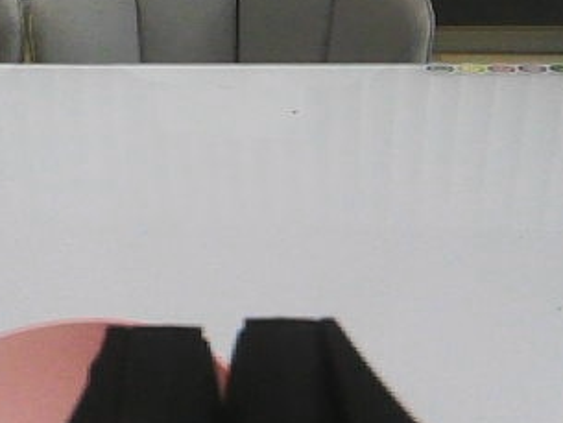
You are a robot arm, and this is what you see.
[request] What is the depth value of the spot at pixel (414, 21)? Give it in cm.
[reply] approx. 102.2 cm
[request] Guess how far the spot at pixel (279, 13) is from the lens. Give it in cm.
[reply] approx. 112.6 cm
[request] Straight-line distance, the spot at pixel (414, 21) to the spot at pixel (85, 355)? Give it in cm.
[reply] approx. 72.8 cm
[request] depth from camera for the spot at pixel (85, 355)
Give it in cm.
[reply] approx. 38.9 cm
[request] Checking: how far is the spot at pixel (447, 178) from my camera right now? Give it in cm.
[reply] approx. 65.0 cm
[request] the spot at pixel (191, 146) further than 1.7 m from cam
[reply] no
